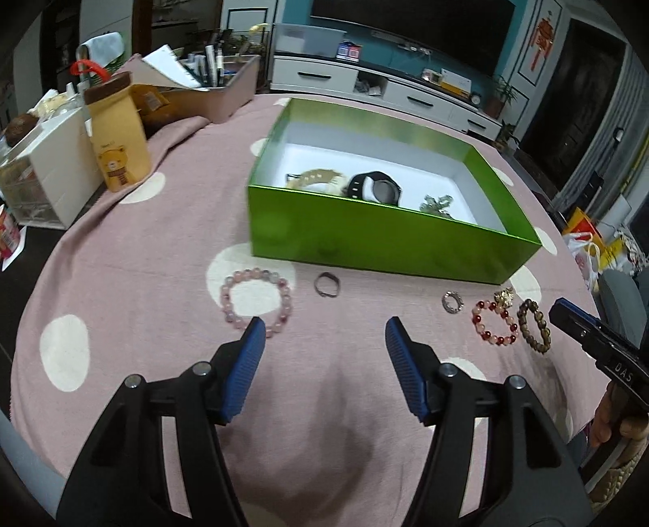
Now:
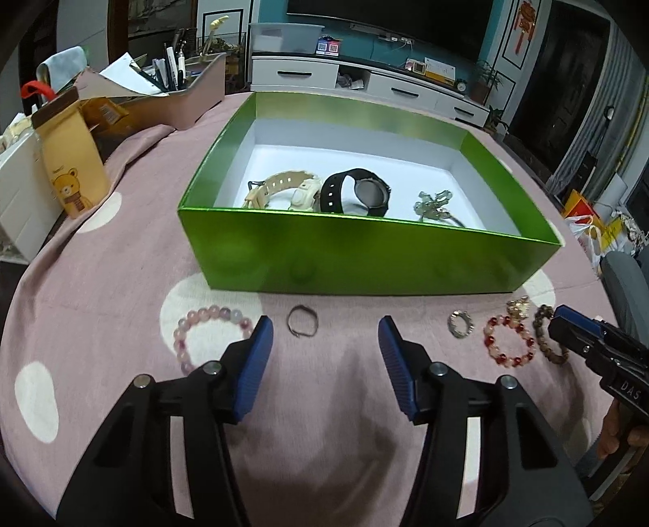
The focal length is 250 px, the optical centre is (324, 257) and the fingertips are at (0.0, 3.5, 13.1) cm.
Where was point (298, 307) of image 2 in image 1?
[324, 274]
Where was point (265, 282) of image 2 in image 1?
[298, 253]
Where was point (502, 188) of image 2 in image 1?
[497, 198]
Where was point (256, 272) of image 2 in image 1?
[291, 245]
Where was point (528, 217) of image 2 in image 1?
[517, 222]
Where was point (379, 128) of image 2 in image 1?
[394, 138]
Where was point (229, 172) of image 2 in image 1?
[270, 164]
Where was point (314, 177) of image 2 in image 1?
[342, 175]
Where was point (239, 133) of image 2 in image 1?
[279, 133]
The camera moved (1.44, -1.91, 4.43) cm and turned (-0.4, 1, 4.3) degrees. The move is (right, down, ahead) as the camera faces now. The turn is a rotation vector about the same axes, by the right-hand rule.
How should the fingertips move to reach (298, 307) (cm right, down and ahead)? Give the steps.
Match in image 1: (324, 274)
Lens distortion: small
Corrected for the turn = (324, 274) rotated by (0.4, -1, -4.3) degrees = (321, 272)
Parallax in y = 272 − 307 = -35 px
Pixels from centre = 272 − 257 = 15 px
Depth = (focal length × move down − pixels from centre × move ahead) ÷ parallax = (250 × (-1.91) − 15 × 4.43) ÷ (-35) = (-477.5 − 66.45) ÷ (-35) = -543.95 ÷ (-35) = 15.5 cm
Right of the camera = (x − centre x) × depth ÷ focal length = (298 − 324) × 15.5 ÷ 250 = -1.6 cm
Down from the camera = (y − centre y) × depth ÷ focal length = (307 − 257) × 15.5 ÷ 250 = 3.1 cm
From the fingertips = (right, down, depth) − fingertips = (-1.6, 3.1, 15.5) − (0.0, 3.5, 13.1) = (-1.6, -0.4, 2.4) cm
Between the fingers? no
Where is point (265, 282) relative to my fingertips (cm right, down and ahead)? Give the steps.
Match in image 1: (298, 253)
Lens distortion: small
Corrected for the turn = (298, 253) rotated by (0.4, -1, -4.3) degrees = (293, 253)
Parallax in y = 253 − 282 = -29 px
Pixels from centre = 253 − 257 = -4 px
Depth = (focal length × move down − pixels from centre × move ahead) ÷ parallax = (250 × (-1.91) − (-4) × 4.43) ÷ (-29) = (-477.5 − (-17.72)) ÷ (-29) = -459.78 ÷ (-29) = 15.9 cm
Right of the camera = (x − centre x) × depth ÷ focal length = (265 − 324) × 15.9 ÷ 250 = -3.8 cm
Down from the camera = (y − centre y) × depth ÷ focal length = (282 − 257) × 15.9 ÷ 250 = 1.6 cm
From the fingertips = (right, down, depth) − fingertips = (-3.8, 1.6, 15.9) − (0.0, 3.5, 13.1) = (-3.8, -1.9, 2.8) cm
Between the fingers? no
